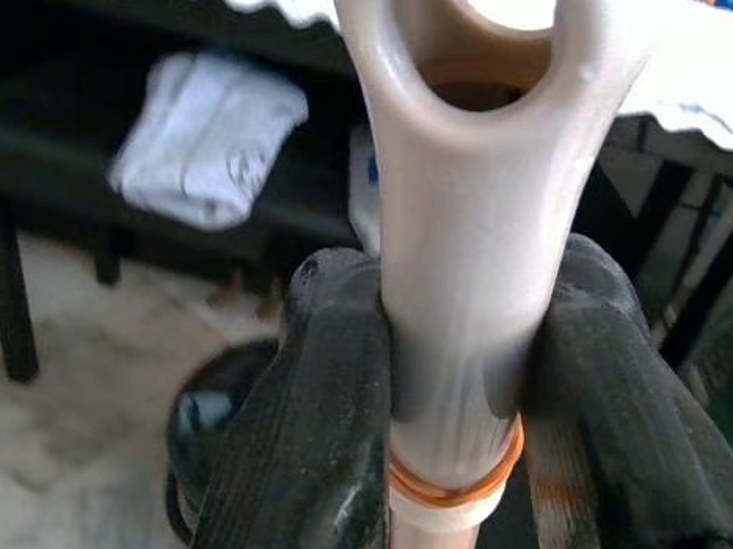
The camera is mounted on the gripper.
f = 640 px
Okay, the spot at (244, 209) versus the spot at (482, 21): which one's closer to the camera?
the spot at (482, 21)
